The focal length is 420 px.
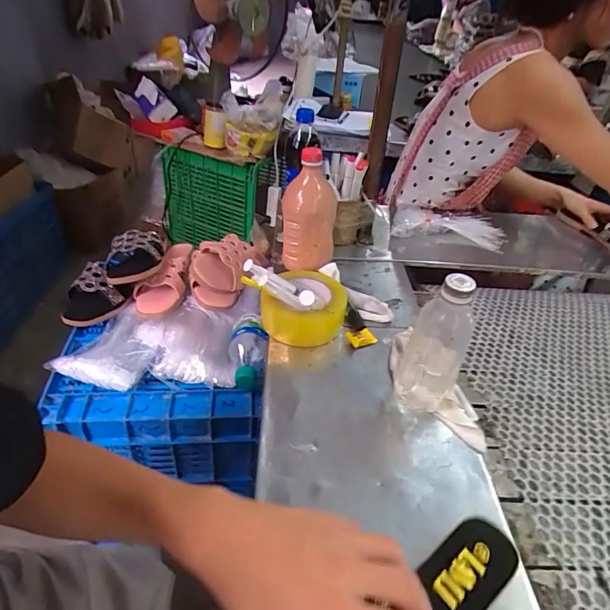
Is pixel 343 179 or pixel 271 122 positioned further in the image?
pixel 271 122

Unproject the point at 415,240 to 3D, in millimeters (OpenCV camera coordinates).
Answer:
(226, -131, 852)

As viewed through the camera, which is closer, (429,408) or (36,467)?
(36,467)

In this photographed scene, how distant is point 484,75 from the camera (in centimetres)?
75.7

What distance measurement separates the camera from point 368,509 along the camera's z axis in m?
0.41

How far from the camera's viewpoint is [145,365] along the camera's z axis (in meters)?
0.63

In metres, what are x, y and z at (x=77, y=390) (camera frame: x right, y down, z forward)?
(-0.337, 0.127, 0.617)

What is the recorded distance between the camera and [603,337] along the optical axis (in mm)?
700

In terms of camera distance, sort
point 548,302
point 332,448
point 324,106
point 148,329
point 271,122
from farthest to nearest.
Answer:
point 324,106, point 271,122, point 548,302, point 148,329, point 332,448

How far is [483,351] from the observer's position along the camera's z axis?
0.65 m

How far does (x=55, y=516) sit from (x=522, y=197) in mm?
1127

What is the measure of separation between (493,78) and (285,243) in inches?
19.43

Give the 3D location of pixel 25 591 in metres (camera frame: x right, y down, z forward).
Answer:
(-0.247, 0.253, 0.368)

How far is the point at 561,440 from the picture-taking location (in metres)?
0.52

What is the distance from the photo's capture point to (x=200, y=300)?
0.72 meters

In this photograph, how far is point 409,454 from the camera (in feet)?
1.49

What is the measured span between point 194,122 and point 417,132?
914mm

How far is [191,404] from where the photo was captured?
61.8 centimetres

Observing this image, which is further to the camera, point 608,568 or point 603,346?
point 603,346

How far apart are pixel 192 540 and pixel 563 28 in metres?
0.94

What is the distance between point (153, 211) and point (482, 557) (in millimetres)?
2752

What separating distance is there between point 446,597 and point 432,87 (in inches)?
70.77

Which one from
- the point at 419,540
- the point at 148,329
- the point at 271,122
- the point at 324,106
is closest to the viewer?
the point at 419,540
